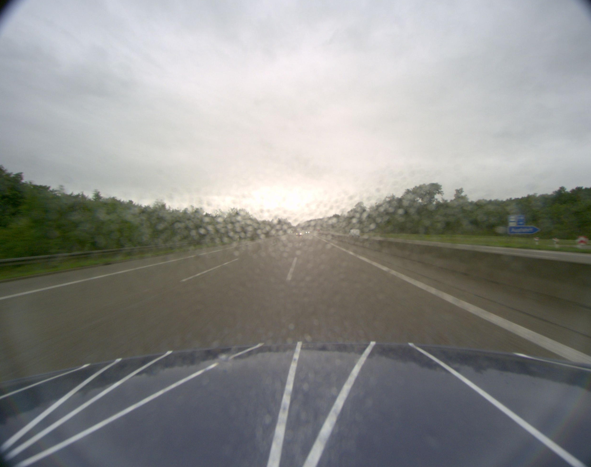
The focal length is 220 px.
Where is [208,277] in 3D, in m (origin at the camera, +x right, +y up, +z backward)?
(-3.33, -1.69, -8.43)

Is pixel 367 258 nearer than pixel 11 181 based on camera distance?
Yes

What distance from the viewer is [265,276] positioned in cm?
822

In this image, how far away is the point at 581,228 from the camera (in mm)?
72660

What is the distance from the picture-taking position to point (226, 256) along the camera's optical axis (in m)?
15.5

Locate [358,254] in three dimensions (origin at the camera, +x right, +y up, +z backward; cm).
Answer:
(413, -140, -1414)

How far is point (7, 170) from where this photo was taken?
149 ft

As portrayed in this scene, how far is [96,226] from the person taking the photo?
16925 millimetres

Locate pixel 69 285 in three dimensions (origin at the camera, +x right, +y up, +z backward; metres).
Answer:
(-8.03, -1.85, -7.90)

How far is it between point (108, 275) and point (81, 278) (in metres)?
0.84

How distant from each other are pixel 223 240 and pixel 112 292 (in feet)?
102

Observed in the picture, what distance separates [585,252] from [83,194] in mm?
96936

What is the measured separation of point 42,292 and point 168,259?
771cm

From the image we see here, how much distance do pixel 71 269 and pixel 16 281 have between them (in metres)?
2.48

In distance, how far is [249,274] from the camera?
346 inches

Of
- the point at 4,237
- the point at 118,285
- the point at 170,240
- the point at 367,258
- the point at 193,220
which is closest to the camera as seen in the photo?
the point at 118,285

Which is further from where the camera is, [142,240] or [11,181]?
[11,181]

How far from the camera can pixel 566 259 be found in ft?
41.5

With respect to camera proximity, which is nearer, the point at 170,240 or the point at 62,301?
the point at 62,301

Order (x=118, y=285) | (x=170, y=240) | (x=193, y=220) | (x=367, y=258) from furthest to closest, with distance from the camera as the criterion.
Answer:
(x=193, y=220) > (x=170, y=240) > (x=367, y=258) > (x=118, y=285)

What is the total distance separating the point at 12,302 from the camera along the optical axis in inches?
236

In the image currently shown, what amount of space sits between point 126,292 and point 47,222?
12.1 metres

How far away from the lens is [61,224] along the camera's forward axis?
15.1m
